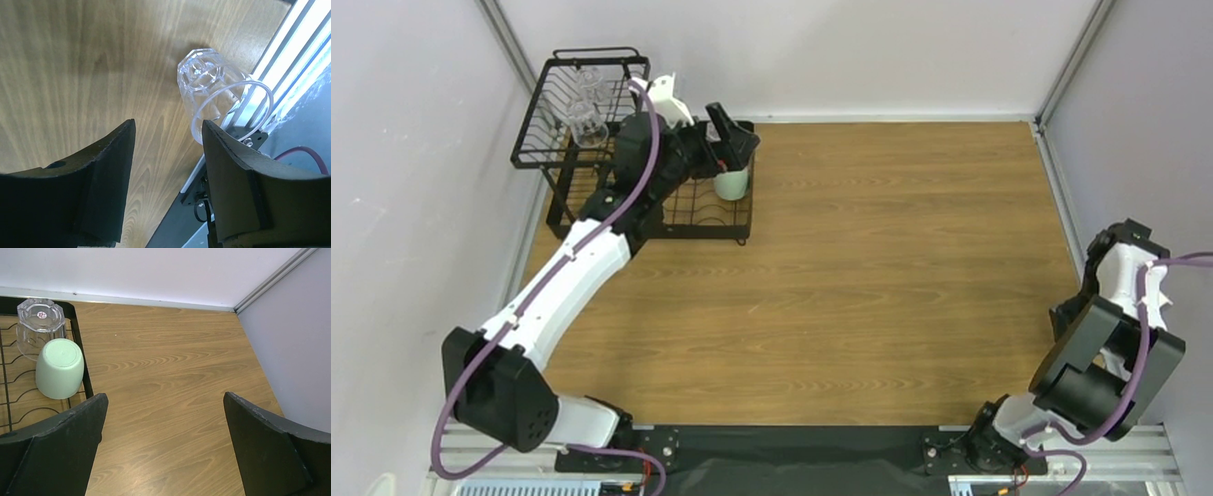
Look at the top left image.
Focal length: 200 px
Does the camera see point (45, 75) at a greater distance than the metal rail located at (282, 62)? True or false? false
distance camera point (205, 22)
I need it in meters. 0.173 m
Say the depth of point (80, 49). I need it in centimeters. 16.1 cm
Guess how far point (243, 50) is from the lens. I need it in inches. 7.8 in
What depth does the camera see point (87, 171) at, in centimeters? 7.2 cm
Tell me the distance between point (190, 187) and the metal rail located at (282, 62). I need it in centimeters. 24.7 cm
